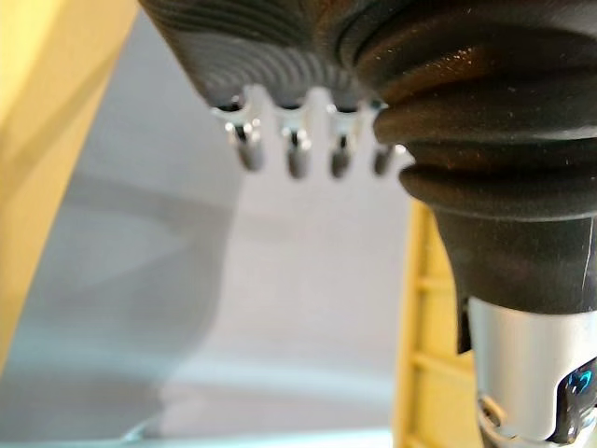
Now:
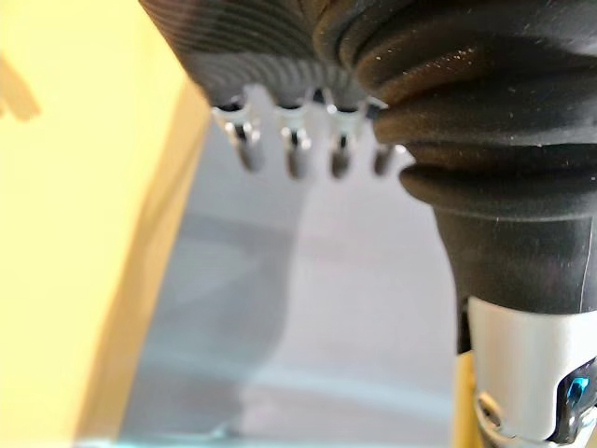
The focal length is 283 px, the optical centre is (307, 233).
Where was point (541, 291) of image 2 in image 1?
on the gripper
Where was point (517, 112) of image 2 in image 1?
on the gripper
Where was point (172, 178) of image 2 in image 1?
[55, 108]
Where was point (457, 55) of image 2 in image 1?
on the gripper
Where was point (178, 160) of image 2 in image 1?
[67, 85]
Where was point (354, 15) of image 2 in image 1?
on the gripper
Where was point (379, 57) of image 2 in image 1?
on the gripper
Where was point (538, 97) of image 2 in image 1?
on the gripper
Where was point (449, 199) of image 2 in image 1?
on the gripper
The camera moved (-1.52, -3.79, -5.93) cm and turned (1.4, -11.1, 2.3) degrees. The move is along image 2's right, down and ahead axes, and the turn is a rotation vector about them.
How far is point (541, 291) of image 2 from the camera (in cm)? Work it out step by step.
Match in image 1: it moves with the camera, so can't triangulate
Depth by eye ≈ 7.8 cm
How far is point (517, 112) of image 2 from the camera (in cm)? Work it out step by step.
Match in image 1: it moves with the camera, so can't triangulate
Depth by eye ≈ 5.0 cm
